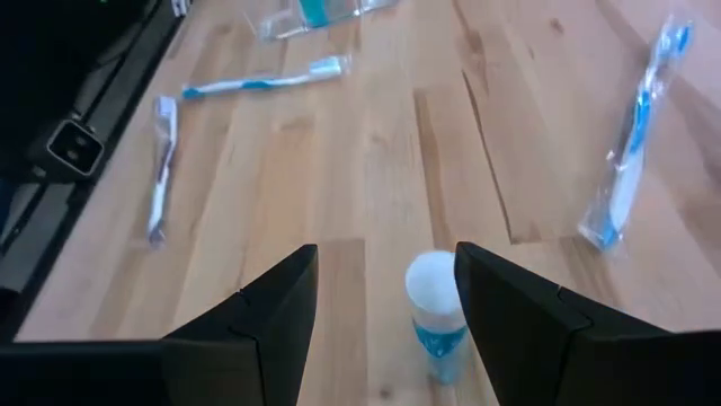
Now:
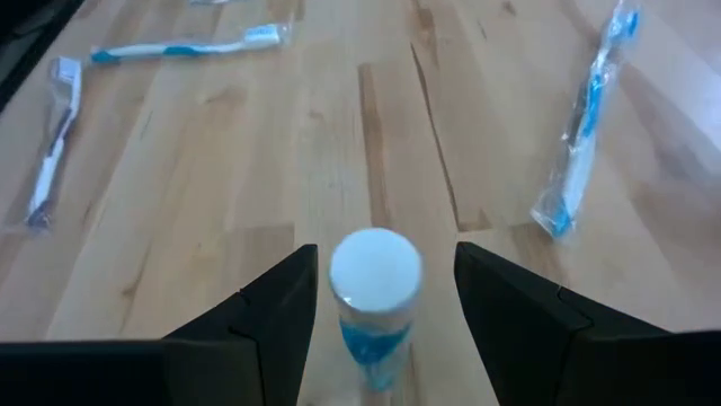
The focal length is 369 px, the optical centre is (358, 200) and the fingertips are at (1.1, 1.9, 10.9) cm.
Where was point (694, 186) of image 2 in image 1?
out of view
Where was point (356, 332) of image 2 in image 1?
[424, 330]
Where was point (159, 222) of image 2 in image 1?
[250, 236]
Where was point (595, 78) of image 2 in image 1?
[642, 97]
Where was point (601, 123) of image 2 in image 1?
[648, 140]
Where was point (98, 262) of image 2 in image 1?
[205, 270]
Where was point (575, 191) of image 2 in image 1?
[621, 206]
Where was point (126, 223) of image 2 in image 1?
[224, 238]
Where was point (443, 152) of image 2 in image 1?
[495, 171]
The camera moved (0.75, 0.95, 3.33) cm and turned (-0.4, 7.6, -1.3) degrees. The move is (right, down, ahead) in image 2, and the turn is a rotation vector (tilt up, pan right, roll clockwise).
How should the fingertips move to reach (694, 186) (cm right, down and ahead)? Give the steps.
Same point in image 1: out of view, so can't triangulate
Estimated depth ~ 18.3 cm
Right of the camera ~ 16.9 cm
Down from the camera ~ -0.7 cm
From the fingertips = (right, down, depth) - fingertips = (16.9, -0.7, 18.3) - (1.1, 1.9, 10.9) = (15.8, -2.6, 7.4) cm
If I closed now, would that point be between the fingertips? no
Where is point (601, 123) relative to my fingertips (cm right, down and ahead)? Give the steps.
Same point in image 1: (648, 140)
Lens distortion: small
Without the rotation = (648, 140) rotated by (0.4, -7.6, 1.3) degrees = (577, 148)
Disparity in y = 148 - 123 = 25 px
Pixels from centre = 148 - 200 = -52 px
Depth = (focal length * move down - pixels from centre * move ahead) / disparity = (369 * 0.95 - (-52) * 3.33) / 25 = (350.55 - (-173.16)) / 25 = 523.71 / 25 = 20.9 cm
Right of the camera ~ 13.9 cm
Down from the camera ~ -4.5 cm
From the fingertips = (right, down, depth) - fingertips = (13.9, -4.5, 20.9) - (1.1, 1.9, 10.9) = (12.8, -6.4, 10.0) cm
If I closed now, would that point be between the fingertips? no
